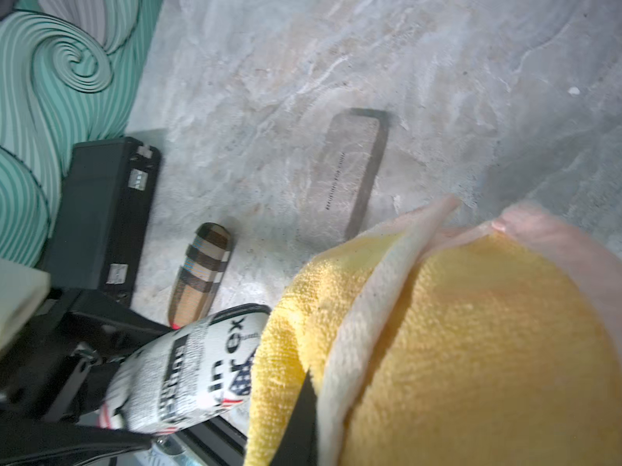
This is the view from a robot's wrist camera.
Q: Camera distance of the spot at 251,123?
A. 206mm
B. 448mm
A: B
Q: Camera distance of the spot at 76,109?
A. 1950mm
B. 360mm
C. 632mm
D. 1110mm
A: C
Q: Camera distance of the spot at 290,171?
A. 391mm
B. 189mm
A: A
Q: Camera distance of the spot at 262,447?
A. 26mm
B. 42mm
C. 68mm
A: C
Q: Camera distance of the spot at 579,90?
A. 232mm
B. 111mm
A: A
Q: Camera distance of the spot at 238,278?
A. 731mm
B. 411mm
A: B
